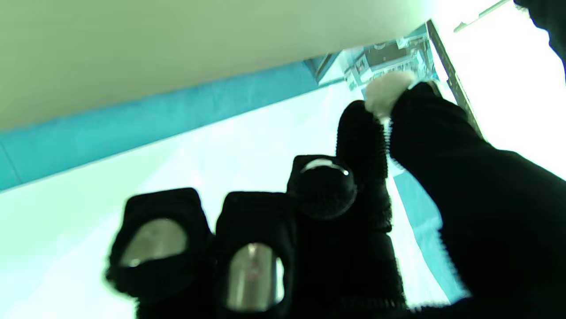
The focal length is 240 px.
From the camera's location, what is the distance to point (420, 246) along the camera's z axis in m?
0.81

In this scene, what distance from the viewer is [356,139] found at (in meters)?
0.11

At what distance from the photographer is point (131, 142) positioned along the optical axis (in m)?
0.44

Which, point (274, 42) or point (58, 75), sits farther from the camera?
point (274, 42)

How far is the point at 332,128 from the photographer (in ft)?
2.28

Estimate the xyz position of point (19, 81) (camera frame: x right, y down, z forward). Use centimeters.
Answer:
(-28.4, -8.0, 24.9)

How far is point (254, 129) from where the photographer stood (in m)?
0.57

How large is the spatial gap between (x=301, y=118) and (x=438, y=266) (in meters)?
0.71

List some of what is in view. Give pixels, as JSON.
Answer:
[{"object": "white cotton ball", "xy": [386, 92]}]

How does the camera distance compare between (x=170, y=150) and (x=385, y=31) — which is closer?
(x=170, y=150)

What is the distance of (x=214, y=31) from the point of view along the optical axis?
0.33 metres

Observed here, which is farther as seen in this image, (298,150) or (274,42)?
(298,150)

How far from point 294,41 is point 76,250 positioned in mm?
526

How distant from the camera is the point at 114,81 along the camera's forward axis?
12.98 inches

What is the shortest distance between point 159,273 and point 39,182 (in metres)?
0.47

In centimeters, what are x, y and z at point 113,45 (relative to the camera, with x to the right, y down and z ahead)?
(-19.6, -12.5, 26.7)

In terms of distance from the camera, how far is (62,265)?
0.37 meters

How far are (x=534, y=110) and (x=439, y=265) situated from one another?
134.5 centimetres
